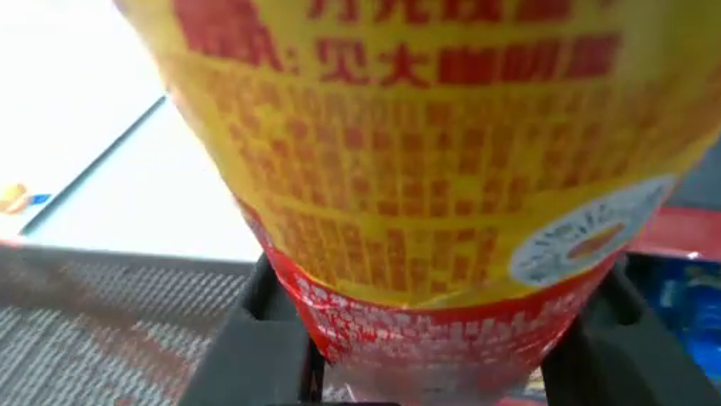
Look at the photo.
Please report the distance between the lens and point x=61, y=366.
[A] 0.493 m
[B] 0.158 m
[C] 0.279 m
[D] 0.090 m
[A]
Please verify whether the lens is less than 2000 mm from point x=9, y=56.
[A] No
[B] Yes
[B]
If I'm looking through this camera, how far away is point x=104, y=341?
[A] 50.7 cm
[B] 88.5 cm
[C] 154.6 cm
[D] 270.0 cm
[A]
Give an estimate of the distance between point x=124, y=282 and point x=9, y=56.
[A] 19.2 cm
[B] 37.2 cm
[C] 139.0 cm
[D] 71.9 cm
[C]
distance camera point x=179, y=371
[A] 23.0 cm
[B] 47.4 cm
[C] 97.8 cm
[B]
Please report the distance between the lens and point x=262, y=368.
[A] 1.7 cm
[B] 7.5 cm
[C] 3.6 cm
[B]
